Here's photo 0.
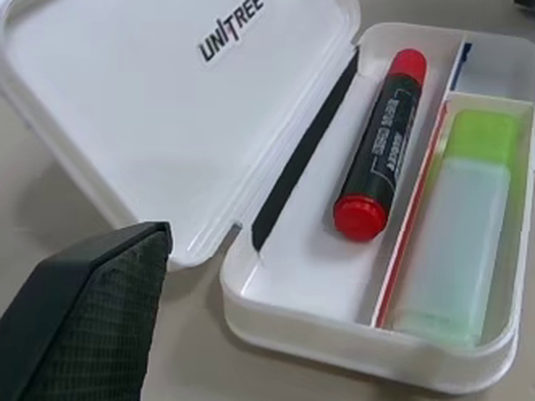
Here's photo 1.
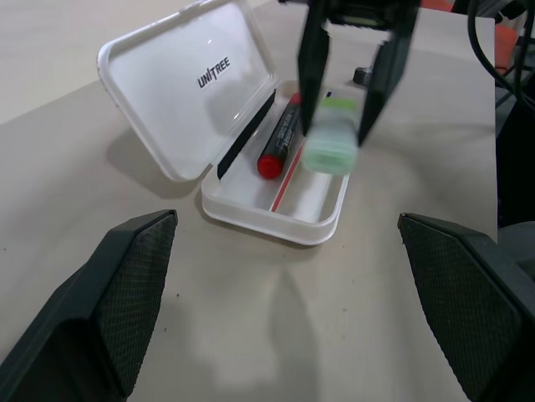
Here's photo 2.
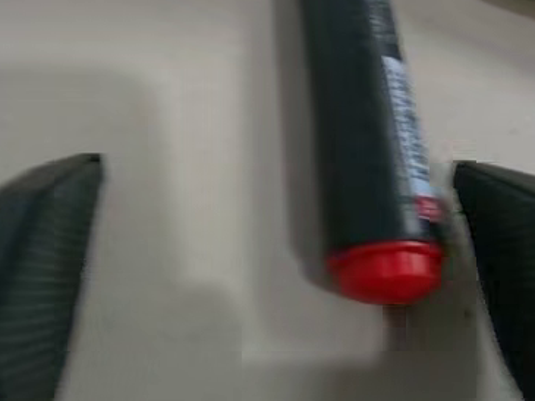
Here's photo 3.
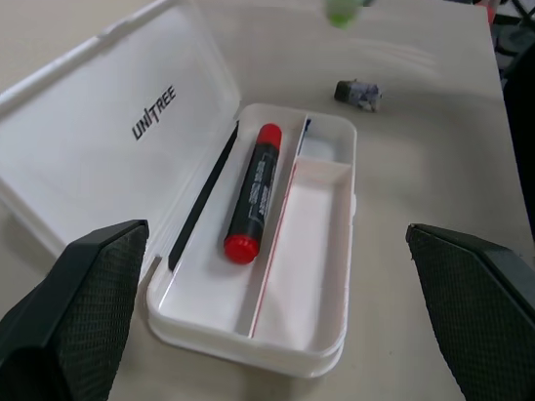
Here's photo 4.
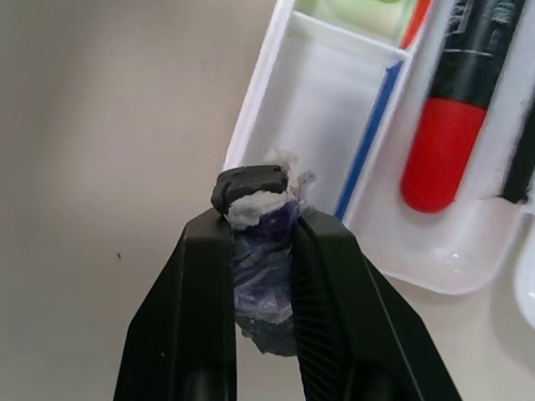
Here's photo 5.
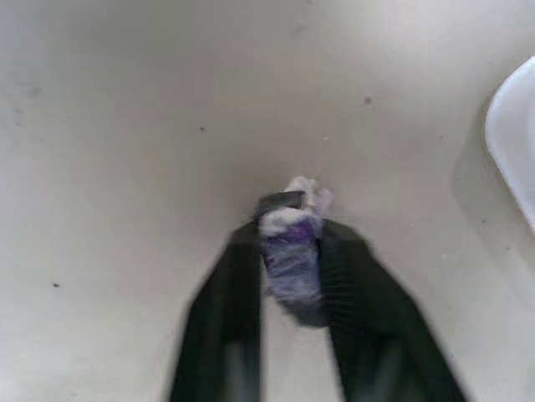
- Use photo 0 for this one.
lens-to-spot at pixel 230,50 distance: 0.24 m
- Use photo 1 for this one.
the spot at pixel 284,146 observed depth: 0.24 m
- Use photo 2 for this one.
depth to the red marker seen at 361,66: 0.10 m
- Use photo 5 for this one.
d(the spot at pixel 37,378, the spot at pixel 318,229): 0.11 m
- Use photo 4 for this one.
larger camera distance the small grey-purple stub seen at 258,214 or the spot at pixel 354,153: the spot at pixel 354,153
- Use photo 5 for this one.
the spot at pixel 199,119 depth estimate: 0.10 m
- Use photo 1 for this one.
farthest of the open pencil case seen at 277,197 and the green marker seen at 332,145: the open pencil case
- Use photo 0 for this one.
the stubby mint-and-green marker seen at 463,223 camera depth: 0.20 m
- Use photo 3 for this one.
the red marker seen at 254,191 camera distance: 0.22 m
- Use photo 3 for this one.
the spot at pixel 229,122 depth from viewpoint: 0.28 m
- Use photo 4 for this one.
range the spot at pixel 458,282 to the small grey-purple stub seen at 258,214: 0.09 m
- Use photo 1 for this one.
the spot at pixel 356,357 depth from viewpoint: 0.15 m
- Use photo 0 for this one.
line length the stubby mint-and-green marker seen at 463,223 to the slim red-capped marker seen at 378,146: 0.05 m
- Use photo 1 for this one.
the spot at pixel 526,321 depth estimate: 0.06 m
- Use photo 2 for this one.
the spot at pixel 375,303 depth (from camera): 0.10 m
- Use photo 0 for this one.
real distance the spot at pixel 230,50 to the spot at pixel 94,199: 0.09 m
